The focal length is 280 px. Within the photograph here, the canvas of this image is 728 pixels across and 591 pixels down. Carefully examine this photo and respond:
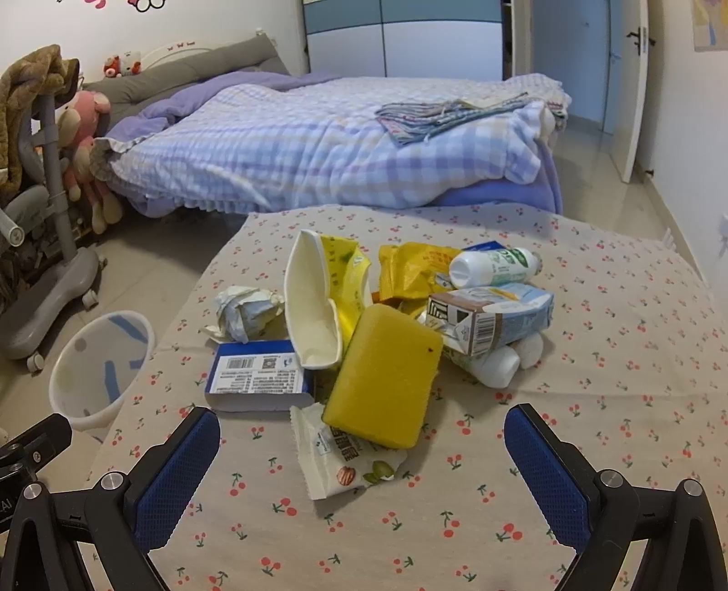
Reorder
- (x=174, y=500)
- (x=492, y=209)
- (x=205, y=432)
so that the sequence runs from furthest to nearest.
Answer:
1. (x=492, y=209)
2. (x=205, y=432)
3. (x=174, y=500)

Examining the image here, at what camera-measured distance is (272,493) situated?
194 millimetres

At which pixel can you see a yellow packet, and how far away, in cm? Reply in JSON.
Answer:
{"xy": [412, 268], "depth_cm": 30.2}

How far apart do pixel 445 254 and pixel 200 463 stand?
29.8cm

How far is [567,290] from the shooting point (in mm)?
327

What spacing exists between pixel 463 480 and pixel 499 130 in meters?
0.422

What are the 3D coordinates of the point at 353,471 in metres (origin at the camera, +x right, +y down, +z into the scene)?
(-0.005, 0.121, 0.192)

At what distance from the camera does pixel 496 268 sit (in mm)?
284

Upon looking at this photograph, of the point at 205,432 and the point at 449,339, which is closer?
the point at 205,432

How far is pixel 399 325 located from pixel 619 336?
0.281 meters

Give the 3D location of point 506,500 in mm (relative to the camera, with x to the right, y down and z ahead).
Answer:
(109, 148, 172)

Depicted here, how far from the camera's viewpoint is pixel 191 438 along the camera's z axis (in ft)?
0.256

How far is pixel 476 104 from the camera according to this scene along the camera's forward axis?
397 millimetres

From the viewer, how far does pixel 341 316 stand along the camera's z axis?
0.270 m

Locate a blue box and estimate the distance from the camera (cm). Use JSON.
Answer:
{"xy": [257, 378], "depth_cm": 24.9}

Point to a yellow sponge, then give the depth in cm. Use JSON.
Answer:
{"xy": [385, 378], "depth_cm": 21.3}

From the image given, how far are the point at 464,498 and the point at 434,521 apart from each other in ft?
0.093

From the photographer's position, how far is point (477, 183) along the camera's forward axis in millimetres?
433

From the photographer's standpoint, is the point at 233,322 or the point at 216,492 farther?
the point at 233,322

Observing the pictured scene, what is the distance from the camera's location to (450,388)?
25.4cm

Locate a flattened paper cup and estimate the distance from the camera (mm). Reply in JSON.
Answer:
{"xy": [312, 305], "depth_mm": 283}

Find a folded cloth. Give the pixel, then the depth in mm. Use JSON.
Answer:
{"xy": [451, 116], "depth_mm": 389}

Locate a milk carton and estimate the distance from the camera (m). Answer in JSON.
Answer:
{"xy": [494, 316], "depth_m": 0.222}
